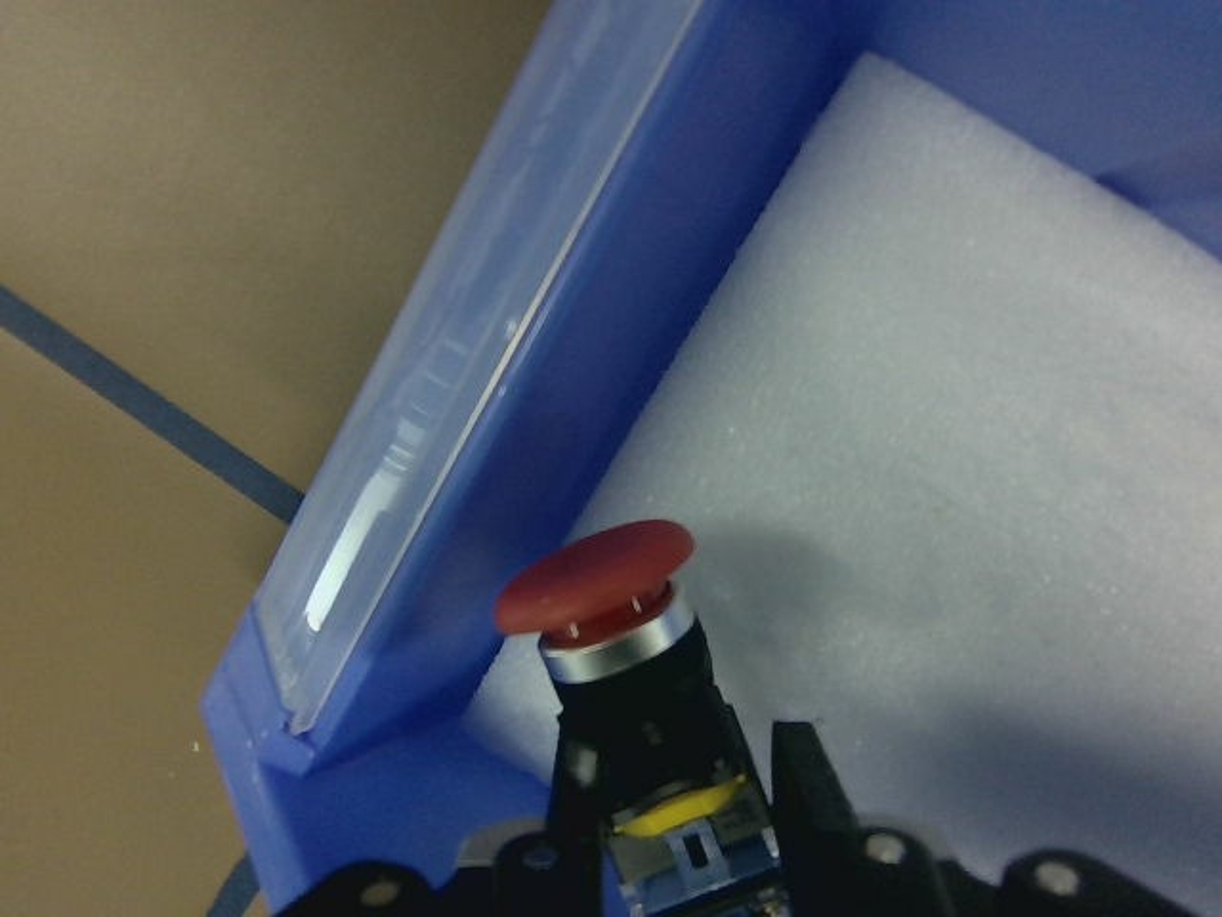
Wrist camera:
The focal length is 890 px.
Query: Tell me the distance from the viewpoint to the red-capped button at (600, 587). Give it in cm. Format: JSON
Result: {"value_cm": 14.9}
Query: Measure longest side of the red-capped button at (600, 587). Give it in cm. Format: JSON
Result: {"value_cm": 3.7}
